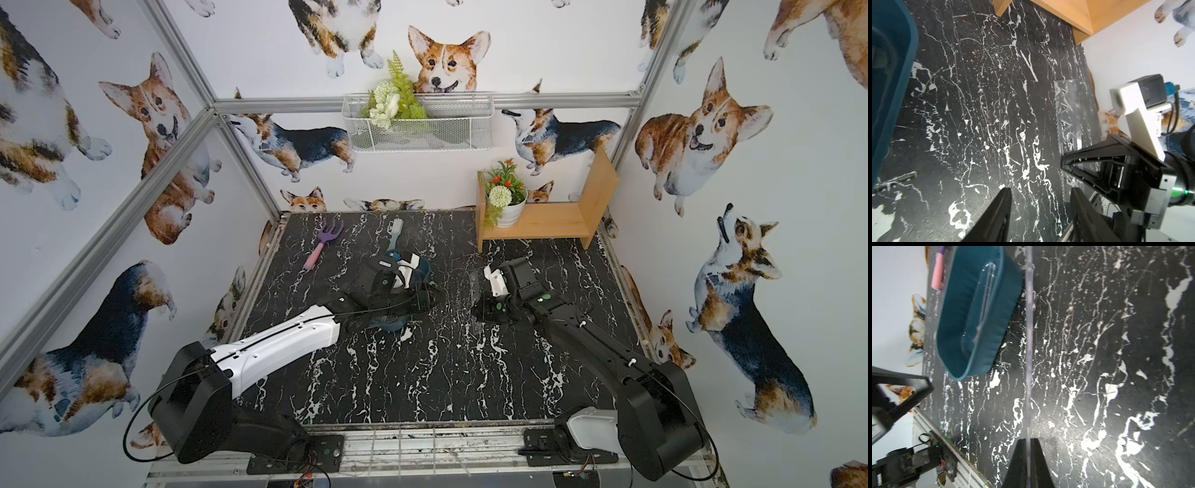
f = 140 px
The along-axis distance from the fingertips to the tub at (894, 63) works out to 115 millimetres.
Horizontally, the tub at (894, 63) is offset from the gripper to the left.
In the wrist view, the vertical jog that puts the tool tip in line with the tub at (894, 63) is 70 millimetres up.
